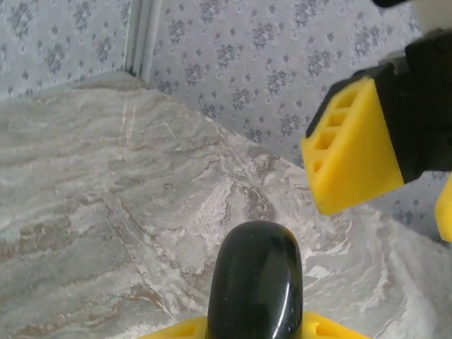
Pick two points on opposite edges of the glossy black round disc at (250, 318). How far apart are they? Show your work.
Real span ≈ 1.9 cm
Edge pixels: (207, 317), (302, 321)
Span in the image = √((302 − 207)² + (321 − 317)²) = 95 px
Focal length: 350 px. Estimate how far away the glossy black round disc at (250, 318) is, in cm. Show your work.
Distance from the camera = focal length × real span / span in the image = 350 × 1.9 / 95 = 7.0 cm
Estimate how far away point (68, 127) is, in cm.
50.7
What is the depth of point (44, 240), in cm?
35.4
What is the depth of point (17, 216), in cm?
36.5
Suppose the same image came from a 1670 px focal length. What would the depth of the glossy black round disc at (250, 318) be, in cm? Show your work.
Distance from the camera = focal length × real span / span in the image = 1670 × 1.9 / 95 = 33.4 cm
